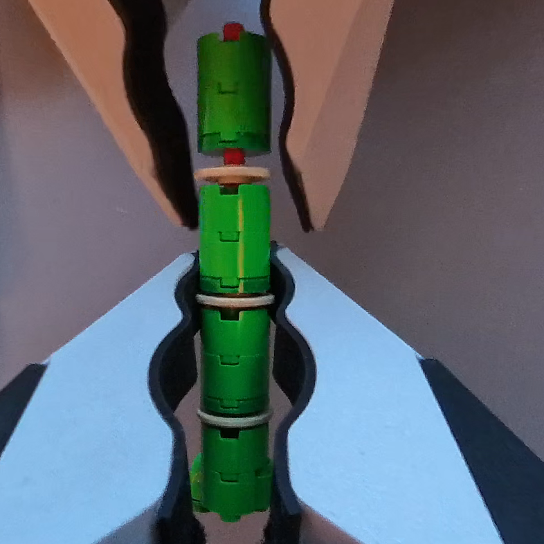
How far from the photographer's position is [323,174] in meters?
0.12

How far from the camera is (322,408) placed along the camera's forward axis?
0.09 metres

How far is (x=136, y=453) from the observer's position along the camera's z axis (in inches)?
3.00

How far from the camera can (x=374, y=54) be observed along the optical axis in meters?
0.11

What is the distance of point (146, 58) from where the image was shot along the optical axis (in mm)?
119

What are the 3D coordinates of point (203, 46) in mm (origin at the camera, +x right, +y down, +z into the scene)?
(-15, -46, 117)

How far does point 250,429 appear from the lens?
0.12 m

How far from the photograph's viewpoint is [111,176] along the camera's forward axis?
20.8 centimetres

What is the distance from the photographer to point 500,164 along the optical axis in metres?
0.15

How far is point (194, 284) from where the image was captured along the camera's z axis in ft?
0.40
